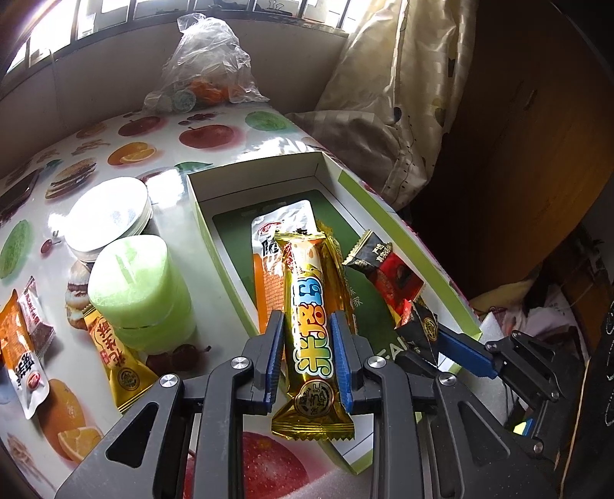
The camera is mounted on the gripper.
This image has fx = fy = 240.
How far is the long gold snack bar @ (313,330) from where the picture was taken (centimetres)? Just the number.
10.8
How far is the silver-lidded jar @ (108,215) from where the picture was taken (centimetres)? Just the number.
10.9
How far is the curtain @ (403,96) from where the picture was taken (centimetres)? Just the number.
43.1
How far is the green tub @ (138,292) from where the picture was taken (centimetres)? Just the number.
8.6
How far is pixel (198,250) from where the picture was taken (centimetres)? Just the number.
17.9
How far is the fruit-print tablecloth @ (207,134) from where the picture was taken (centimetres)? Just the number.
29.2
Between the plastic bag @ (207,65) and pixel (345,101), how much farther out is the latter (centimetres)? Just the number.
28.5
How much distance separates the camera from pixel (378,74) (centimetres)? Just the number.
49.5
